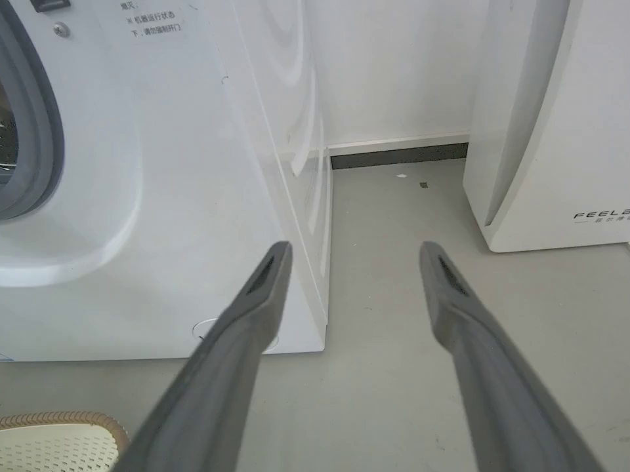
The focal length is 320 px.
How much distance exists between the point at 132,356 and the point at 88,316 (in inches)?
5.01

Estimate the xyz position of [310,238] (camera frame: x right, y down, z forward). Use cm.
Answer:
(-0.6, 0.4, 43.0)

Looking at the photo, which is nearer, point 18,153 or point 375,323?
point 18,153

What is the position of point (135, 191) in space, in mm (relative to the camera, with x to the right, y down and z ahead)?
(-149, -38, 282)

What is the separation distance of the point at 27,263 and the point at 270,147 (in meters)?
0.324

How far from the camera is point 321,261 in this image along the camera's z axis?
1.722 feet

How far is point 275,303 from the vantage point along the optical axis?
0.293ft

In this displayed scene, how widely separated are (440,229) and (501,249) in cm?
12.8

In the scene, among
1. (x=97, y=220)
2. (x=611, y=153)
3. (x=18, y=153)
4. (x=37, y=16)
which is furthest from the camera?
(x=611, y=153)

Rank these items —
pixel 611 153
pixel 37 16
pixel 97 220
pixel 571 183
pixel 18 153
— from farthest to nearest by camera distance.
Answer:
pixel 571 183 > pixel 611 153 > pixel 97 220 > pixel 18 153 > pixel 37 16

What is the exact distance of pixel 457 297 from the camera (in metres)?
0.082

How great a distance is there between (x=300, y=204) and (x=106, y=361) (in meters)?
0.452

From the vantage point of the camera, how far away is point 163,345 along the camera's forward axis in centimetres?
48.6

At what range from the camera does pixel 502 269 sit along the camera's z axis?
54.9 cm

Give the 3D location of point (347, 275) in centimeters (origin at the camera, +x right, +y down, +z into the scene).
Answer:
(6.2, 7.5, 61.0)

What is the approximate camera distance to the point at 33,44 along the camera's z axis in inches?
8.56

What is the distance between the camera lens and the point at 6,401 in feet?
1.823

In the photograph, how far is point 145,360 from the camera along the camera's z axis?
0.555 meters

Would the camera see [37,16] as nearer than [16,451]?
Yes

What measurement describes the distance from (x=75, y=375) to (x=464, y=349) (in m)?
0.685

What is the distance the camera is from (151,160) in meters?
0.250

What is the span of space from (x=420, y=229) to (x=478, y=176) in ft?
0.507

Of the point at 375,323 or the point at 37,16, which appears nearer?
the point at 37,16
